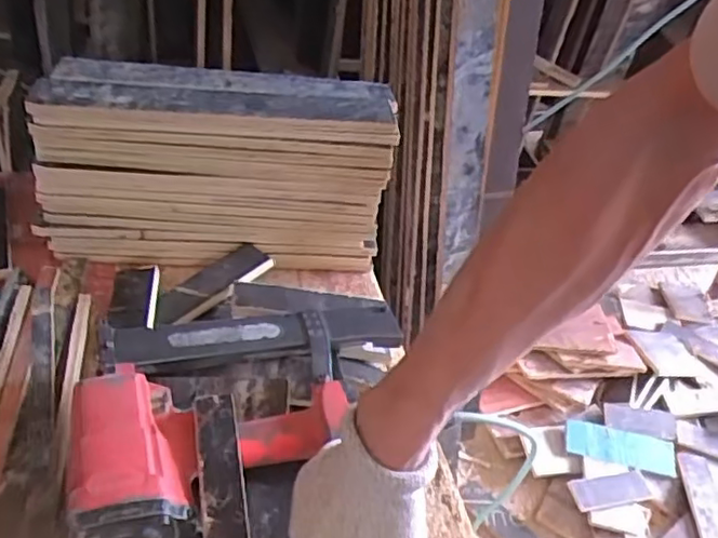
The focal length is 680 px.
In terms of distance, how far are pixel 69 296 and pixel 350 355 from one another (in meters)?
0.323

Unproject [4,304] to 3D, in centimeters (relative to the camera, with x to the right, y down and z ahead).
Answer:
(-37.9, 3.8, 72.4)

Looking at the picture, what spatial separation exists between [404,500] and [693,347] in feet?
5.468

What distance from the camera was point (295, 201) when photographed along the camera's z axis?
80.8 cm

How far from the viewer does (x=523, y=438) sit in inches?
59.53

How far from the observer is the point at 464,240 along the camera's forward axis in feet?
3.439

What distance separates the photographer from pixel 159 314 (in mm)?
749

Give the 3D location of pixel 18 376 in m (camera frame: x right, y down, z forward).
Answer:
(-0.330, 0.104, 0.657)

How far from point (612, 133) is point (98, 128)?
1.801 ft

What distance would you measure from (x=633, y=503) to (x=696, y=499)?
0.173 metres

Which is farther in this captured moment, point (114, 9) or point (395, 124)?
point (114, 9)

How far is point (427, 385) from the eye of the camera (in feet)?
1.292

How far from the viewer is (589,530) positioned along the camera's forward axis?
1.382 meters

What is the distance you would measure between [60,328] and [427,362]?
19.10 inches

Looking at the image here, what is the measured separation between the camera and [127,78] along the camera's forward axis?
76.4 cm

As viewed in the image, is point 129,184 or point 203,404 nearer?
point 203,404

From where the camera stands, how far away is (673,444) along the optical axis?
157.1 centimetres

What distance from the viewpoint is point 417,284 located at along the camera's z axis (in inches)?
42.64

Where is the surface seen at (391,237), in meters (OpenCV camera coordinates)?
(0.055, -0.054, 1.137)

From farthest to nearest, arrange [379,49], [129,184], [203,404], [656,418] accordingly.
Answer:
[656,418]
[379,49]
[129,184]
[203,404]

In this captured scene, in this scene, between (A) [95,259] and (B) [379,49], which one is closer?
(A) [95,259]

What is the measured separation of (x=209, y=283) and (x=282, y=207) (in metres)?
0.126

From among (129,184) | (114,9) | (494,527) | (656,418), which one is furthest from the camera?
(656,418)
